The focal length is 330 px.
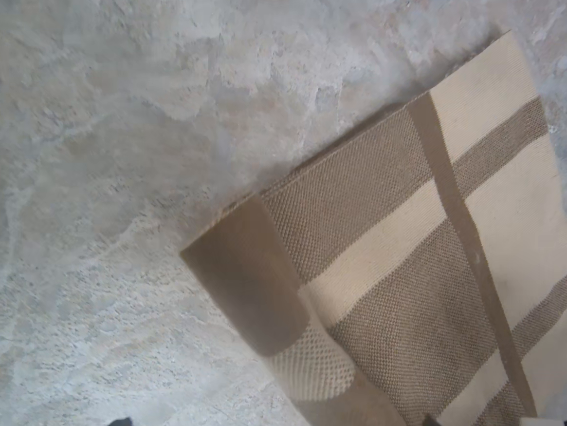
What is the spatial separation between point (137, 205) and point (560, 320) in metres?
0.396

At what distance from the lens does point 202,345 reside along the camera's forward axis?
0.174m

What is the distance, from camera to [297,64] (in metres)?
0.215

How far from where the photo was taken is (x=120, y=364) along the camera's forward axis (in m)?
0.157

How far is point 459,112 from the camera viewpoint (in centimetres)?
27.6

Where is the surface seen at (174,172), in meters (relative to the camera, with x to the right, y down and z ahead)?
(-0.059, -0.019, 0.177)

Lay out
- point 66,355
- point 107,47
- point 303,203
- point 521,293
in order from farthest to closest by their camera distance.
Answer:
point 521,293 > point 303,203 > point 107,47 > point 66,355

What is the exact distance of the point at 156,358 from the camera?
0.539 ft

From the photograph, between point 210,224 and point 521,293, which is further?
point 521,293

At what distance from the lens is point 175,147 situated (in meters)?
0.178

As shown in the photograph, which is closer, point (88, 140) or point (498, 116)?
point (88, 140)

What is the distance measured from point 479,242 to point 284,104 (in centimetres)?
19.8

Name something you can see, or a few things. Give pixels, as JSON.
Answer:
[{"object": "short roll", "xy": [246, 280]}]

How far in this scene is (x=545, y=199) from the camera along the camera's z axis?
0.320m

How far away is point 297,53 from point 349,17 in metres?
0.052

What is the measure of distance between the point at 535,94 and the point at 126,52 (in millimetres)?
352

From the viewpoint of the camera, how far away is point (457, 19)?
28.4cm

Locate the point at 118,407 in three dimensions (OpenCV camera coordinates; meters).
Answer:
(-0.082, 0.091, 0.155)
